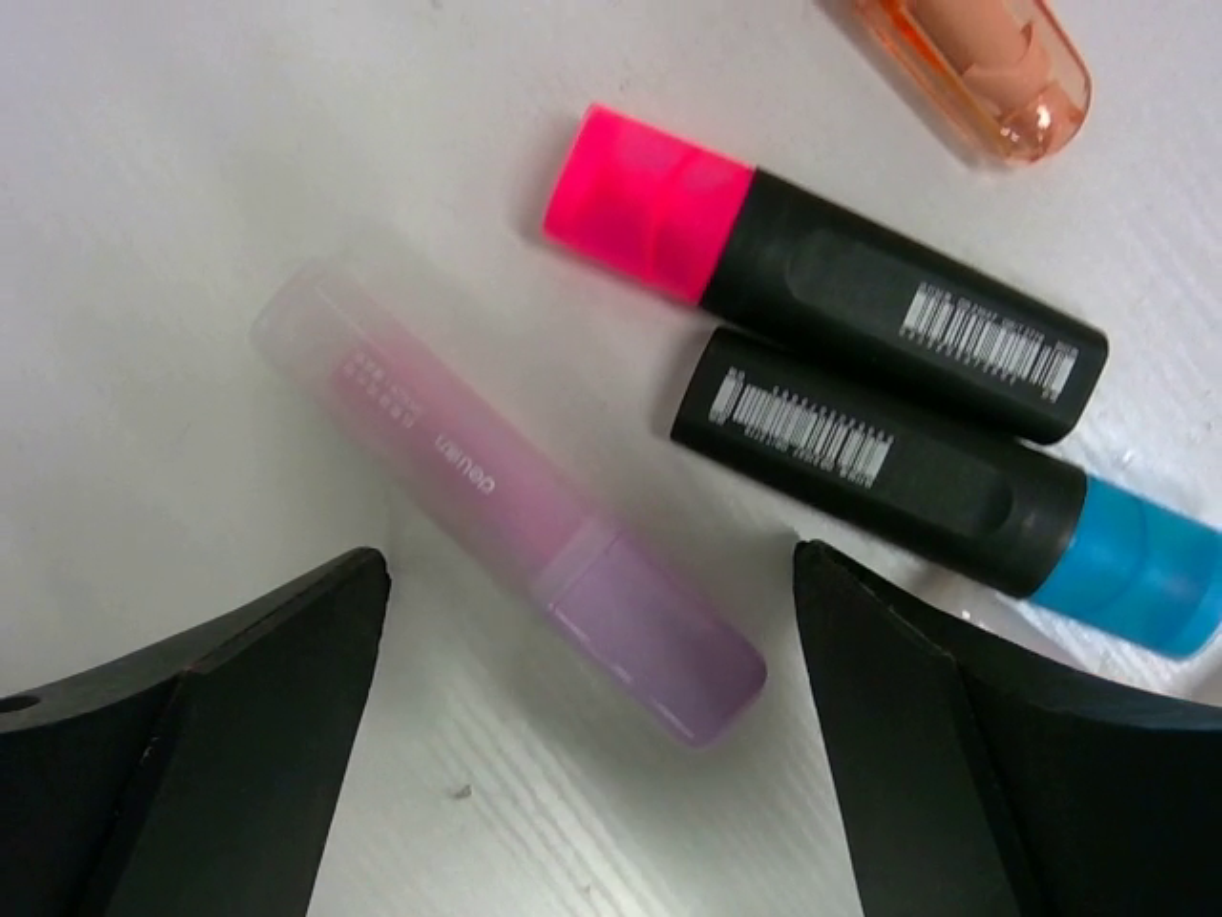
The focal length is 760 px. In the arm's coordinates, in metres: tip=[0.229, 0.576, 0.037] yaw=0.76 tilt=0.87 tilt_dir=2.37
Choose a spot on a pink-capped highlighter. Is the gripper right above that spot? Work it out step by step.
Pink-capped highlighter: at (820, 277)
Going straight down, the gripper lands at: (588, 561)
Error right in the image ≈ 0.042 m
Error up in the image ≈ 0.051 m
Image right, in the arm's axes = (cos(yaw), sin(yaw)) = (cos(0.76), sin(0.76)) = (0.725, 0.689)
Image up, in the arm's axes = (-sin(yaw), cos(yaw)) = (-0.689, 0.725)
Move = error right × image right + error up × image up = 0.042 × (0.725, 0.689) + 0.051 × (-0.689, 0.725) = (-0.005, 0.066) m
New position = tip + move = (0.229, 0.576) + (-0.005, 0.066) = (0.224, 0.642) m
Length of the move = √((-0.005)² + 0.066²) = 0.066 m
Lined up (within 0.02 m)? 0.066 ≥ 0.02, so no
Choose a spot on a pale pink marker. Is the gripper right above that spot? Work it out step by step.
Pale pink marker: at (506, 507)
Going straight down, the gripper lands at: (588, 561)
Error right in the image ≈ -0.016 m
Error up in the image ≈ 0.011 m
Image right, in the arm's axes = (cos(yaw), sin(yaw)) = (cos(0.76), sin(0.76)) = (0.725, 0.689)
Image up, in the arm's axes = (-sin(yaw), cos(yaw)) = (-0.689, 0.725)
Move = error right × image right + error up × image up = -0.016 × (0.725, 0.689) + 0.011 × (-0.689, 0.725) = (-0.019, -0.003) m
New position = tip + move = (0.229, 0.576) + (-0.019, -0.003) = (0.210, 0.573) m
Length of the move = √((-0.019)² + (-0.003)²) = 0.019 m
Lined up (within 0.02 m)? 0.019 < 0.02, so yes
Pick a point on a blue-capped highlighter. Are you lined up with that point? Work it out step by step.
Blue-capped highlighter: at (957, 497)
Going straight down, the gripper lands at: (588, 561)
Error right in the image ≈ 0.066 m
Error up in the image ≈ 0.013 m
Image right, in the arm's axes = (cos(yaw), sin(yaw)) = (cos(0.76), sin(0.76)) = (0.725, 0.689)
Image up, in the arm's axes = (-sin(yaw), cos(yaw)) = (-0.689, 0.725)
Move = error right × image right + error up × image up = 0.066 × (0.725, 0.689) + 0.013 × (-0.689, 0.725) = (0.039, 0.055) m
New position = tip + move = (0.229, 0.576) + (0.039, 0.055) = (0.268, 0.631) m
Length of the move = √(0.039² + 0.055²) = 0.067 m
Lined up (within 0.02 m)? 0.067 ≥ 0.02, so no
